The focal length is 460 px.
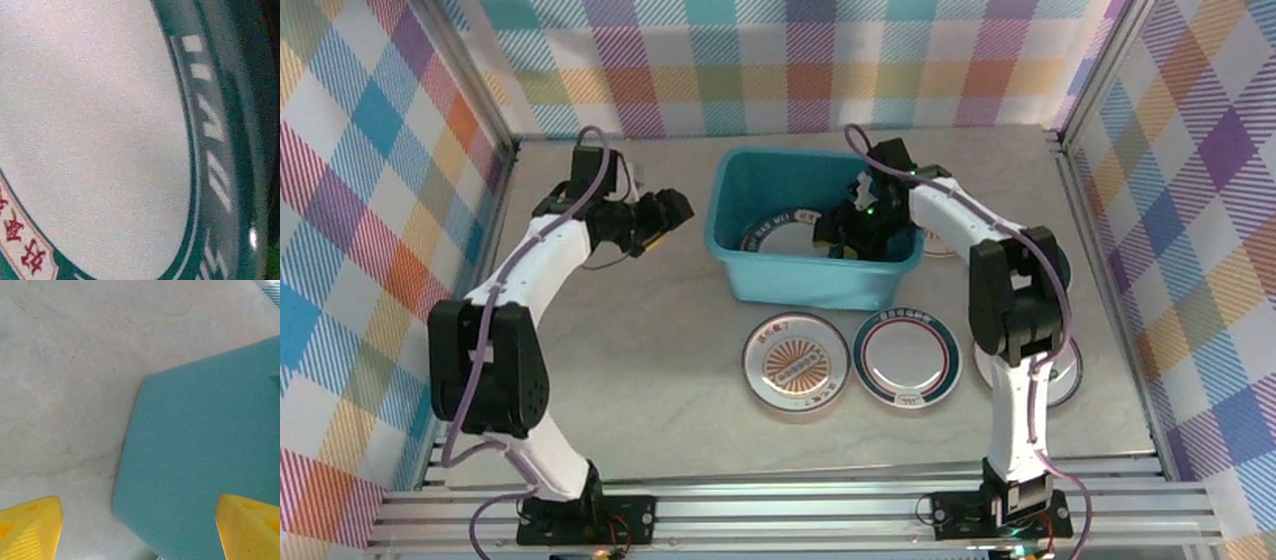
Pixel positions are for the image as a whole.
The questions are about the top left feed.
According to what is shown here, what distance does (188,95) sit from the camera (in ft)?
0.208

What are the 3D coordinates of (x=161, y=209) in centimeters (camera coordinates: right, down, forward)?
(0.5, 1.6, 11.0)

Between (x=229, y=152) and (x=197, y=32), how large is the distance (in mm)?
16

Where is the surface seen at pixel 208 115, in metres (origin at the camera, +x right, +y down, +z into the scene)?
(0.009, -0.003, 0.061)

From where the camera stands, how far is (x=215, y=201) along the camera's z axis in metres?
0.068

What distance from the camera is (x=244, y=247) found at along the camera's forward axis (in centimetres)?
6.8

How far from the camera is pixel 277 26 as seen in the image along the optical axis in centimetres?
8.2

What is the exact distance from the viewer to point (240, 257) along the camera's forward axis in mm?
69

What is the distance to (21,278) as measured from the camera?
0.172 metres

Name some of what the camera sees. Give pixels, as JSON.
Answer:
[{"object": "teal-rimmed plate", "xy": [64, 67]}]

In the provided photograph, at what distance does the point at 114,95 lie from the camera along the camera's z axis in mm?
109

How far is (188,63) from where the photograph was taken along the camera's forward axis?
6.1cm
